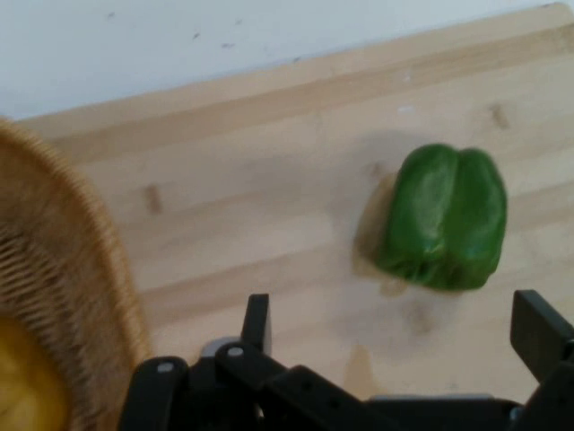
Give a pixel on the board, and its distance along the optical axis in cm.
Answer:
(250, 206), 36.5 cm

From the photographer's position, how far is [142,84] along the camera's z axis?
41.1 cm

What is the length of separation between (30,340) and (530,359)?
24.8 cm

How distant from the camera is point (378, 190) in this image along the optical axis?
37.1cm

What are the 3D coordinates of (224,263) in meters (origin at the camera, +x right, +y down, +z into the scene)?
(-0.041, 0.032, 0.352)

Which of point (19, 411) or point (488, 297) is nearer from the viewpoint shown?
point (19, 411)

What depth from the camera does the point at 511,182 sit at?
1.235ft

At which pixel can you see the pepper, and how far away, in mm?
(443, 219), 298 mm

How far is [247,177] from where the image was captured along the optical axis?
37.2 centimetres

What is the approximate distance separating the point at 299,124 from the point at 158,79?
11.5 cm

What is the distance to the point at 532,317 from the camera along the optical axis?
0.157m

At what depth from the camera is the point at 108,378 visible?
312 mm

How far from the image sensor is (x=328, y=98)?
0.395 m

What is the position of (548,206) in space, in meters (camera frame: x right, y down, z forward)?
(0.177, -0.005, 0.372)

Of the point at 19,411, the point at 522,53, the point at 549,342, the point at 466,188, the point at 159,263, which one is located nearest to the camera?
the point at 549,342

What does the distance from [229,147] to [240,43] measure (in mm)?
99

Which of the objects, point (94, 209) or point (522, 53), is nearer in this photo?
point (94, 209)

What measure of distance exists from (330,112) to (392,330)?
0.520 ft

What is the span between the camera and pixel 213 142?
380 millimetres
